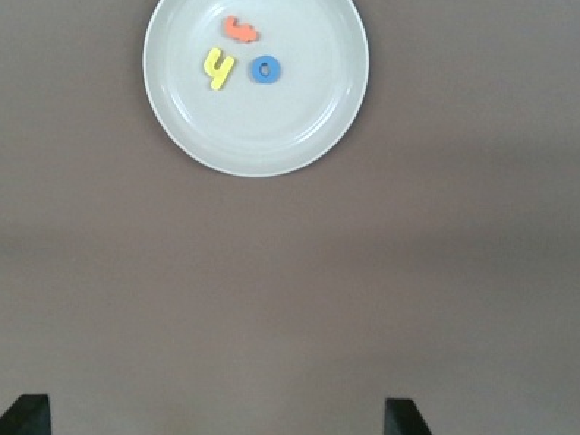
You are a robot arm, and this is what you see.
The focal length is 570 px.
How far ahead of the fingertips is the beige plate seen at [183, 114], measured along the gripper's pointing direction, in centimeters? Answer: 37.7 cm
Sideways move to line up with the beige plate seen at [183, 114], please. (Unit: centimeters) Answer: Left by 5.6 cm
